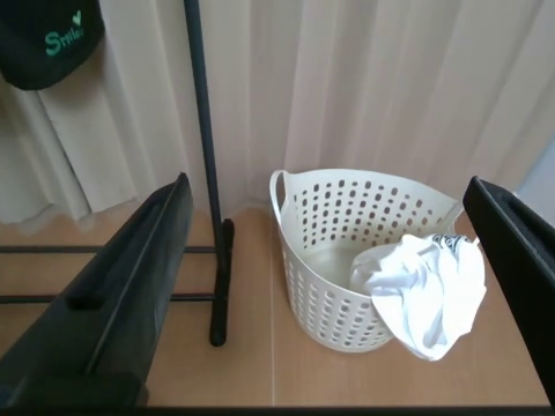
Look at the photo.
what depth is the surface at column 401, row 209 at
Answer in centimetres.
About 105.8 centimetres
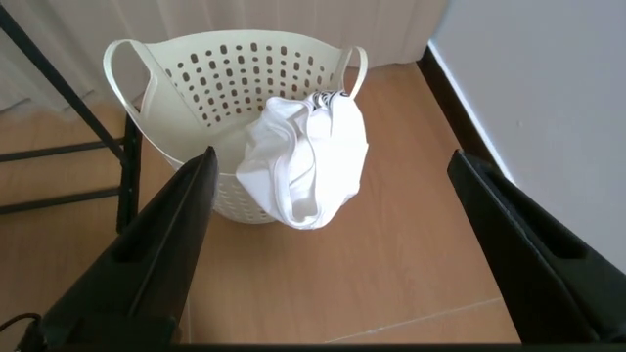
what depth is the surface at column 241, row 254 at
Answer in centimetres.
About 79.7 centimetres
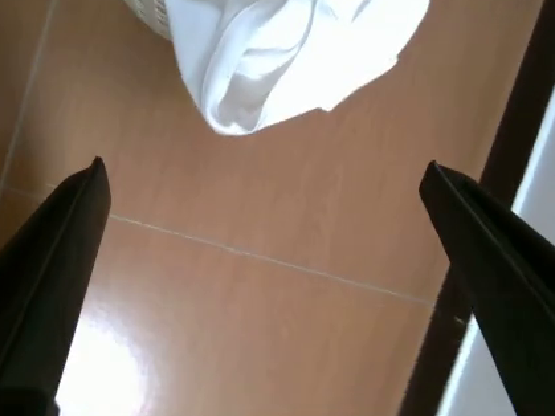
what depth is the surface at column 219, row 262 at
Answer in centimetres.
About 74.4 centimetres
